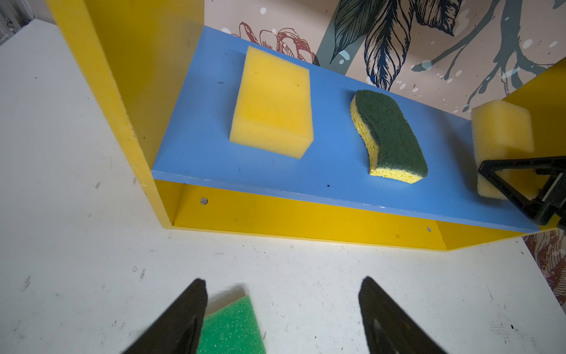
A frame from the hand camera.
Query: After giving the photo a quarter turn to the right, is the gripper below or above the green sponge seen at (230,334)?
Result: below
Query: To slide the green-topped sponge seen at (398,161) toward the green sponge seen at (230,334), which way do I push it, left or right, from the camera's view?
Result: left
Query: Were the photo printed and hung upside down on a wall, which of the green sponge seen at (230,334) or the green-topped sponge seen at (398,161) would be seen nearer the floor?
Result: the green-topped sponge
